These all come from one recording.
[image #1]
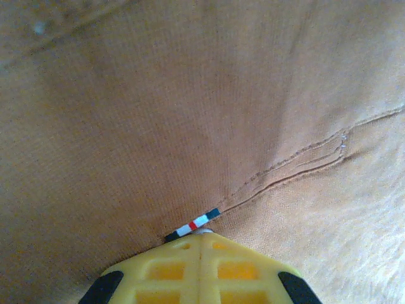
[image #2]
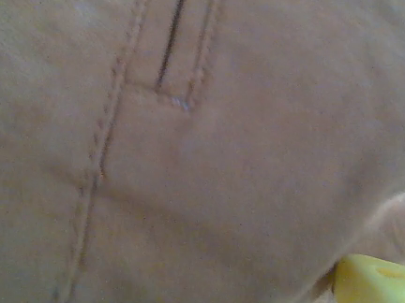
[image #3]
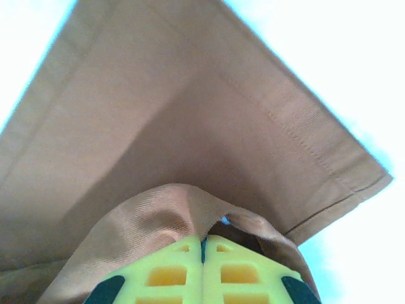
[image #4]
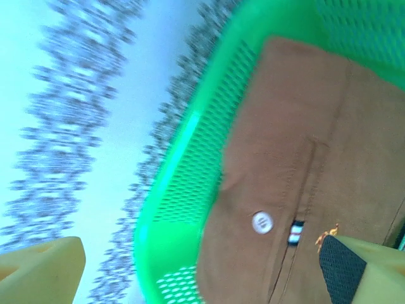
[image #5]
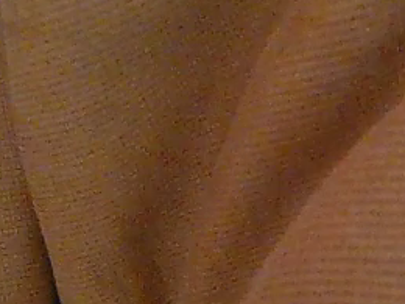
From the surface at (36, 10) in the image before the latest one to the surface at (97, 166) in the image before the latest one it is 16.7 centimeters.
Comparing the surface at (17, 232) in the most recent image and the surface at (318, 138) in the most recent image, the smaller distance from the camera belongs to the surface at (318, 138) in the most recent image.
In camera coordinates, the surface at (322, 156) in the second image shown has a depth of 9.2 centimeters.
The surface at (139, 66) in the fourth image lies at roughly 27.2 centimeters from the camera.
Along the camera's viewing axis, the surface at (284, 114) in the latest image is 6.8 centimeters out.
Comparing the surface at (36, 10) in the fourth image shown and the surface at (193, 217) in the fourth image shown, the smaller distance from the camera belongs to the surface at (36, 10) in the fourth image shown.
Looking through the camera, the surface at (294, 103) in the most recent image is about 6.7 centimeters away.
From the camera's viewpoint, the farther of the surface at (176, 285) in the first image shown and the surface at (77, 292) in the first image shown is the surface at (77, 292) in the first image shown.
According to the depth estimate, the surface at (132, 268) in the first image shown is 6.5 centimeters from the camera.
